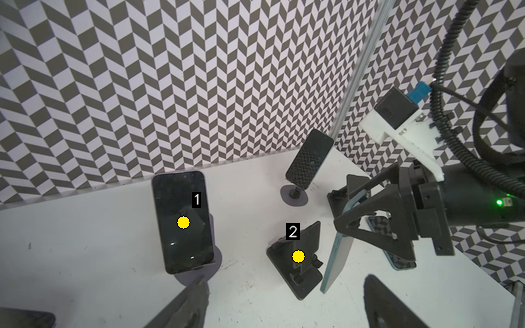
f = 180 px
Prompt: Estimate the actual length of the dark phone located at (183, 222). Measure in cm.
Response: About 15.0 centimeters.

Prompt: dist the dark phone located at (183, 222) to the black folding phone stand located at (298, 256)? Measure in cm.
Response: About 19.7 centimeters.

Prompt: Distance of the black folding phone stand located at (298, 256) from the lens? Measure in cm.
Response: About 32.1 centimeters.

